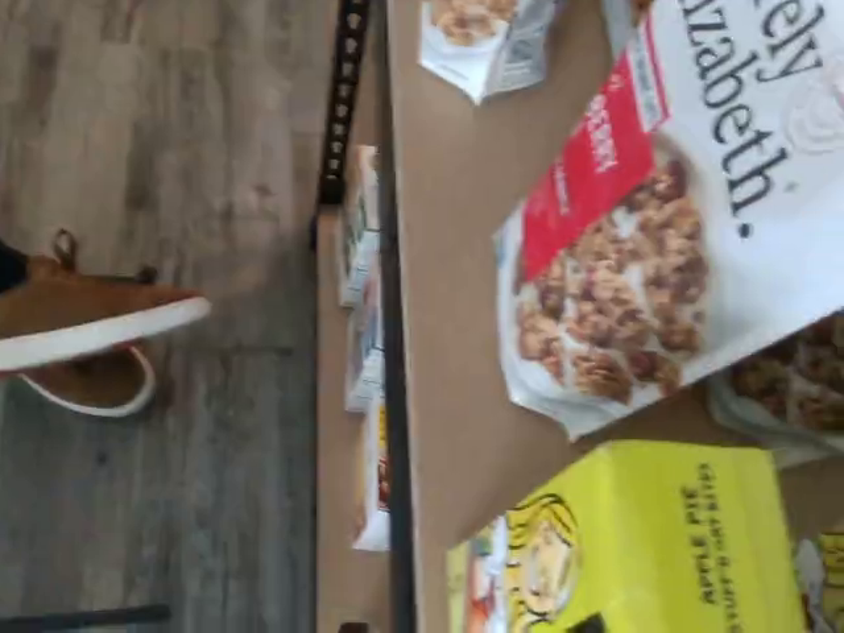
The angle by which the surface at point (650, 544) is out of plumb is 82 degrees.
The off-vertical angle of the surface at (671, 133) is 19 degrees.
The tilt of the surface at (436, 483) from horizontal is 0 degrees.
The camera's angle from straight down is 30 degrees.
